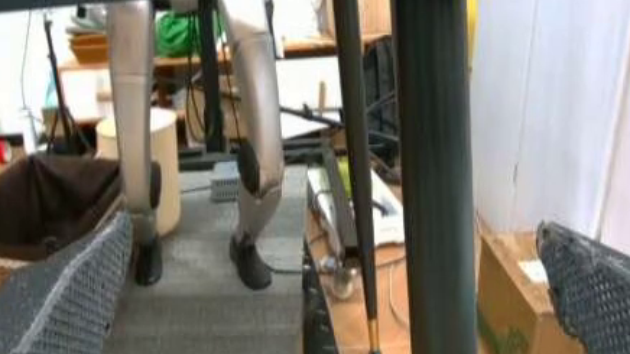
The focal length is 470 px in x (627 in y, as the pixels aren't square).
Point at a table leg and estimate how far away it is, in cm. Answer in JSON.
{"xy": [429, 13], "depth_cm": 26.1}
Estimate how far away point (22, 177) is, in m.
1.29
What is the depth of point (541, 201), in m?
1.26
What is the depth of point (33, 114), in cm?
261.5
